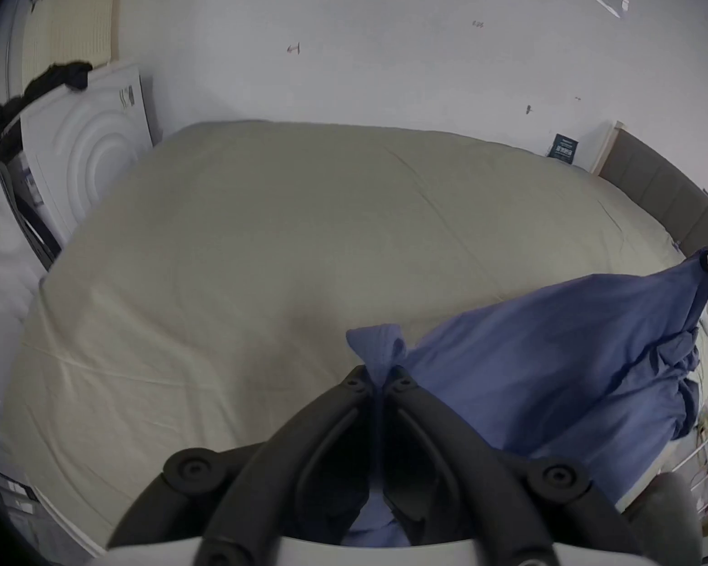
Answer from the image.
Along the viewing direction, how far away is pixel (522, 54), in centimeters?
57.3

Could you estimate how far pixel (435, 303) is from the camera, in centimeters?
31.9

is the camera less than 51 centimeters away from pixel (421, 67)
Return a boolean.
false

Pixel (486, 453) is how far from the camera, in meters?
0.052

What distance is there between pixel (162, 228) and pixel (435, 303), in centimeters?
46.6

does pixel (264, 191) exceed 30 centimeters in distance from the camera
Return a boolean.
true

